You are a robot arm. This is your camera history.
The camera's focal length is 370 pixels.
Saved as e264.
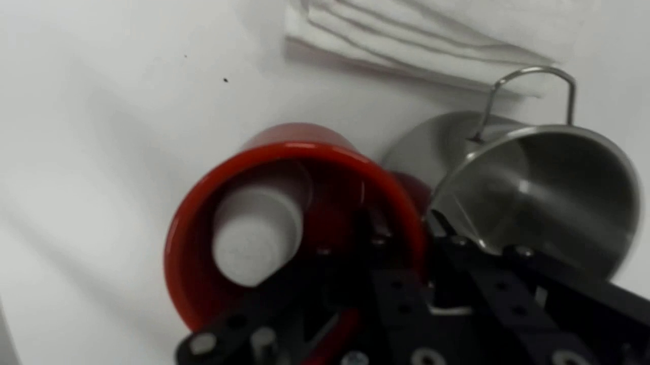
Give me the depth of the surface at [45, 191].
About 8.0 inches

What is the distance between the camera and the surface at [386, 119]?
About 8.1 inches

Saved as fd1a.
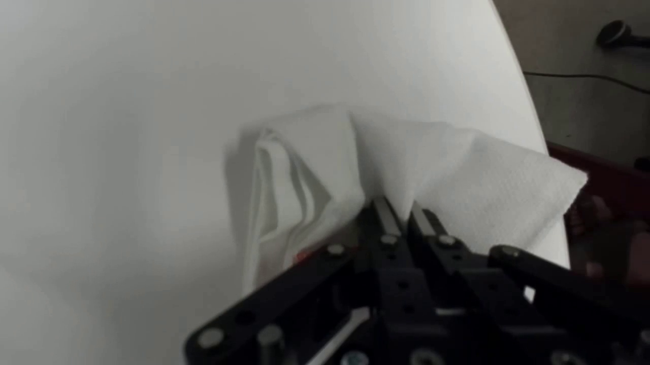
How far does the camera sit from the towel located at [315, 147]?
About 6.1 inches

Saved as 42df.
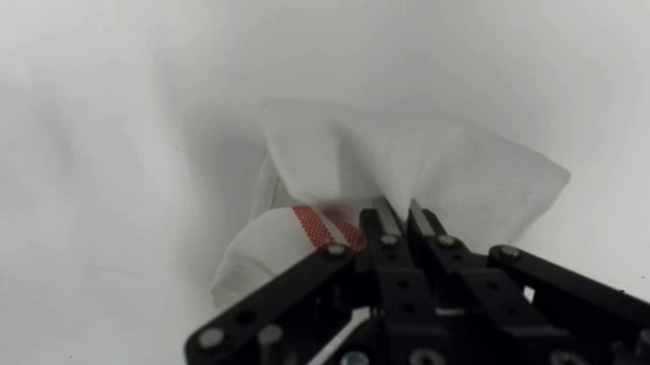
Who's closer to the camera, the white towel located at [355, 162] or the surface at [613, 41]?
The white towel located at [355, 162]

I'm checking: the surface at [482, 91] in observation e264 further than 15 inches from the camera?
No

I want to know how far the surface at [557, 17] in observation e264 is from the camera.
About 6.9 inches

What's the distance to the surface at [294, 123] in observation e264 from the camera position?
About 7.9 inches

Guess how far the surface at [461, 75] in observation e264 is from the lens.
About 7.2 inches

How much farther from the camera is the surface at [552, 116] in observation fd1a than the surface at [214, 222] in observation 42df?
31.5 inches

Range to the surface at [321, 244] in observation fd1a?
About 6.4 inches

